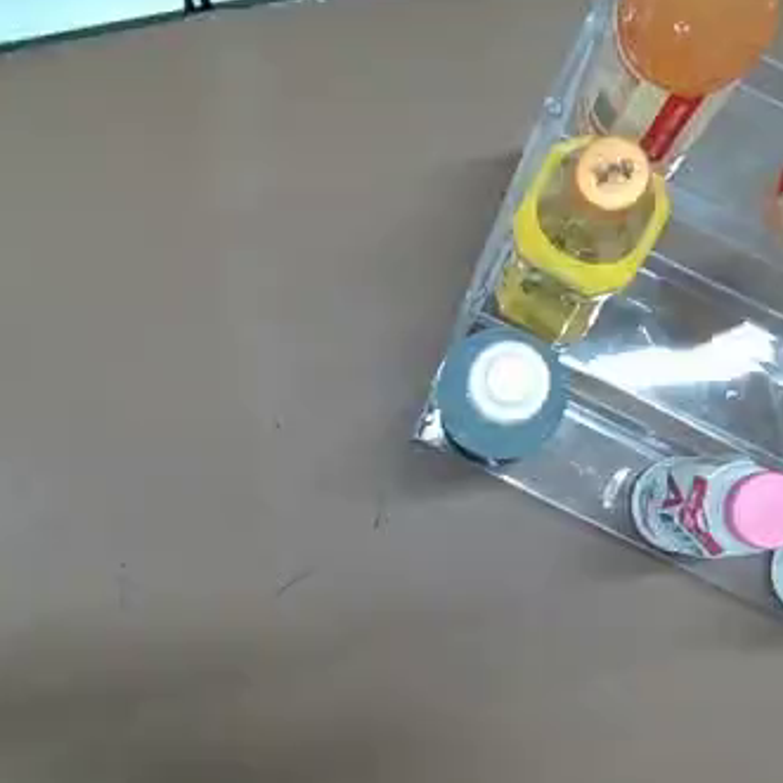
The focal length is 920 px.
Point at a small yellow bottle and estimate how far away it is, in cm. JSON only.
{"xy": [590, 218], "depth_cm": 36.1}
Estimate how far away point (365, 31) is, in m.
0.653
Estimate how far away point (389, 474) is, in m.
0.666
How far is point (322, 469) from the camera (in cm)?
66.7
